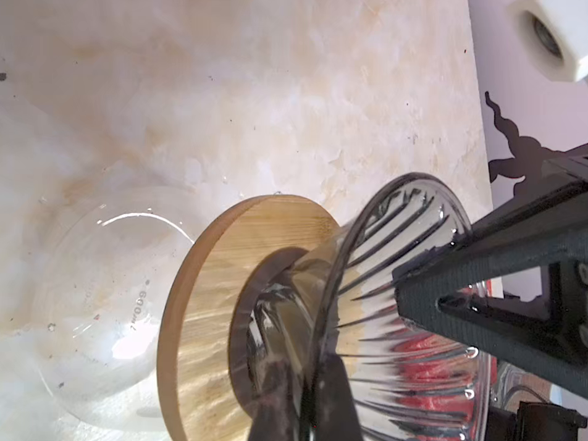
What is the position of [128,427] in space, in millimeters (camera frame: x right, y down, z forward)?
(-92, 105, 252)

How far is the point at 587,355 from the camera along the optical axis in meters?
0.146

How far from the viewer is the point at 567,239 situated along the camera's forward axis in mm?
135

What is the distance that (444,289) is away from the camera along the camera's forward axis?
15.6 centimetres

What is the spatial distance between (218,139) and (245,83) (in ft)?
0.166

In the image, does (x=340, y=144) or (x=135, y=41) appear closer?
(x=135, y=41)

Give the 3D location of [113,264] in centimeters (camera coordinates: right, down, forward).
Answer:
(-10.1, 2.1, 24.0)

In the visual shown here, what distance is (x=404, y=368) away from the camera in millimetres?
168

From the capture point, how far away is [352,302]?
0.556 feet

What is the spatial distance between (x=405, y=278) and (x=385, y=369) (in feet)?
0.109

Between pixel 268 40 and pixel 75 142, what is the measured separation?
6.78 inches

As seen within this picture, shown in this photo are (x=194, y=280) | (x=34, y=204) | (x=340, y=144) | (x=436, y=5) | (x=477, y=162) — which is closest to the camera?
(x=194, y=280)

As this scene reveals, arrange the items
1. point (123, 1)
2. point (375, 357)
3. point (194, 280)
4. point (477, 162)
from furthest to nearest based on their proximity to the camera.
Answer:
point (477, 162)
point (123, 1)
point (375, 357)
point (194, 280)

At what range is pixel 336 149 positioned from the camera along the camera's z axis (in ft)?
1.278

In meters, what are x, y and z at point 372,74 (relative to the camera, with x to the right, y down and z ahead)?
(0.087, -0.151, 0.438)

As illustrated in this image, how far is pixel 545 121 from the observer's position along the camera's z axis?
68.8cm

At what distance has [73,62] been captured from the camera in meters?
0.217

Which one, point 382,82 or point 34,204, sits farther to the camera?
point 382,82

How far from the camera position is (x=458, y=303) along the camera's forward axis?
6.51 inches

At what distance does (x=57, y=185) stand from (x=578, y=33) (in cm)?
23.4

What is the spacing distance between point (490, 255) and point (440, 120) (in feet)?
1.508

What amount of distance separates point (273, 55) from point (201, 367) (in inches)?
9.92

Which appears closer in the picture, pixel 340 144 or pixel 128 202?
pixel 128 202
